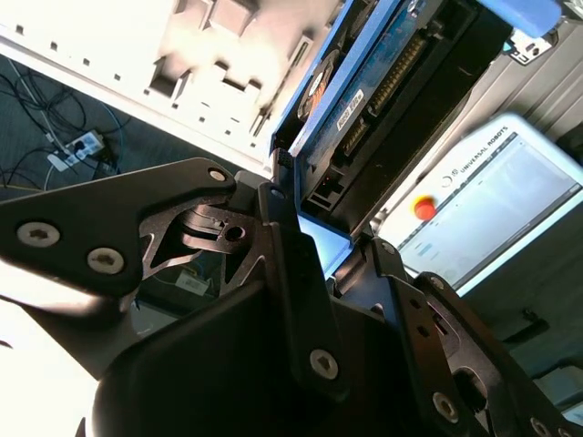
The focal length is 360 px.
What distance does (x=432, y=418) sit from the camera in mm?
69

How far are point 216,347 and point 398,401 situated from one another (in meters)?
0.04

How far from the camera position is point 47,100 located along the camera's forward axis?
129.6 centimetres

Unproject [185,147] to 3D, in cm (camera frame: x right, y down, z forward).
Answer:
(-40.9, -27.1, 140.5)

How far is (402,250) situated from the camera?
600 millimetres

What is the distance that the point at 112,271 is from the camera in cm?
6.7

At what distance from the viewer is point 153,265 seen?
0.326 feet

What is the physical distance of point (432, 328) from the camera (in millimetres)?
95

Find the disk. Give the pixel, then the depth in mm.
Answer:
(383, 91), 115 mm

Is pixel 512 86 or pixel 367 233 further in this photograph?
pixel 512 86

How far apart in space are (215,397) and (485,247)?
0.64m

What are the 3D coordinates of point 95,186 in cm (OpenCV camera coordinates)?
(-4.4, -0.7, 8.1)

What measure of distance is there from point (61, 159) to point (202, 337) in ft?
5.28

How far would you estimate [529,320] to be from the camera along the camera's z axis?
6.361 feet

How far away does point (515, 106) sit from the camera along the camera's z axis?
0.50 m

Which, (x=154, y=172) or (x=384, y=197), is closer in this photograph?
(x=154, y=172)

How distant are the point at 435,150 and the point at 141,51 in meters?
0.43

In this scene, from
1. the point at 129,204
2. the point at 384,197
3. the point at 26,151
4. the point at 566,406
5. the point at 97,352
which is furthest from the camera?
the point at 566,406
